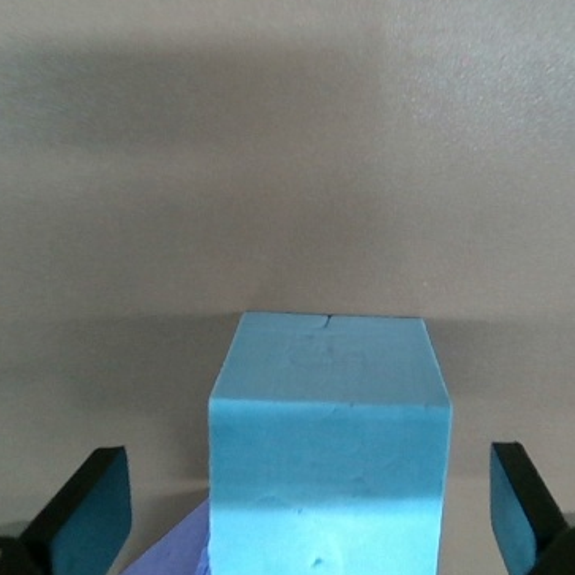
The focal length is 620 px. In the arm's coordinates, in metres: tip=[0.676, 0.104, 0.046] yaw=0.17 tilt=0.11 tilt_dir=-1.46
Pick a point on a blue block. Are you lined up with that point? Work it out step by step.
Blue block: pixel (331, 411)
Where the gripper would land: (310, 455)
Gap right in the picture ≈ 0.006 m
Gap up in the picture ≈ 0.018 m
Picture right, in the arm's axes = (cos(yaw), sin(yaw)) = (cos(0.17), sin(0.17)) = (0.986, 0.169)
Picture up, in the arm's axes = (-sin(yaw), cos(yaw)) = (-0.169, 0.986)
Move = gap right · picture right + gap up · picture up = 0.006 · (0.986, 0.169) + 0.018 · (-0.169, 0.986) = (0.003, 0.019) m
New position = tip + move = (0.676, 0.104) + (0.003, 0.019) = (0.679, 0.123) m
Distance to move = √(0.003² + 0.019²) = 0.019 m
Lined up (within 0.02 m)? 0.019 < 0.02, so yes
